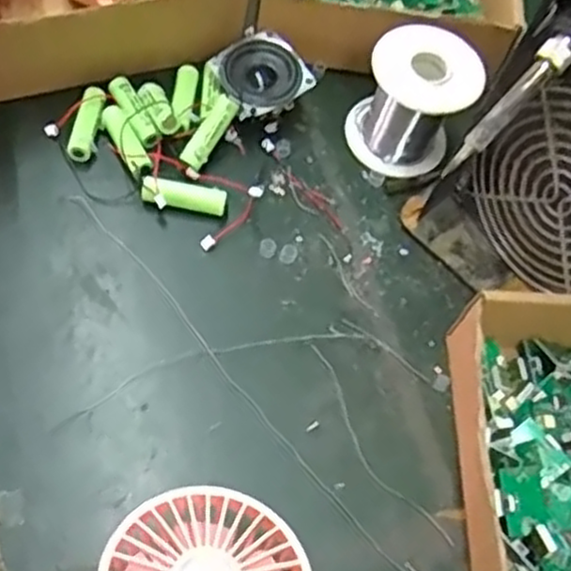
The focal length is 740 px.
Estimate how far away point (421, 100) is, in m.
0.425
